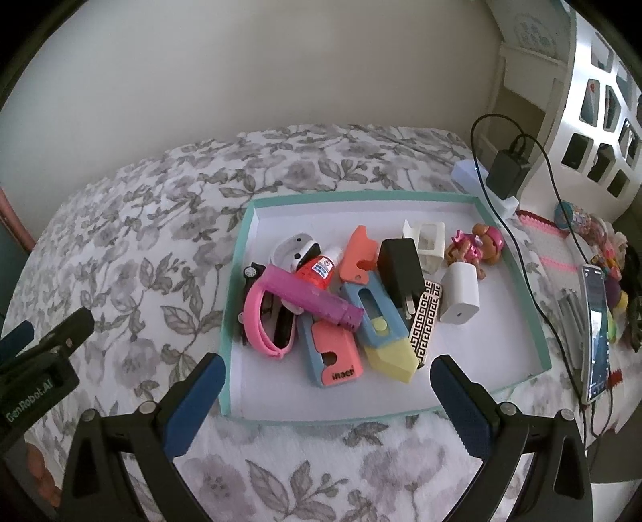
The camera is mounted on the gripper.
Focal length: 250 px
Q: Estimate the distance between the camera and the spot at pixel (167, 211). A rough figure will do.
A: About 0.32 m
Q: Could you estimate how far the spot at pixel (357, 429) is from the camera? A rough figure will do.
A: About 0.17 m
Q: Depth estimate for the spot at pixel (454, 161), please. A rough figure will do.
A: About 0.37 m
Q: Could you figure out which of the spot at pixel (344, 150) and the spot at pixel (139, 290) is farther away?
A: The spot at pixel (344, 150)
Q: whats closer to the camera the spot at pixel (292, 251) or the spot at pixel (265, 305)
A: The spot at pixel (265, 305)
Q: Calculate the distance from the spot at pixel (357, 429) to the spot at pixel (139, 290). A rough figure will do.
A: About 0.29 m
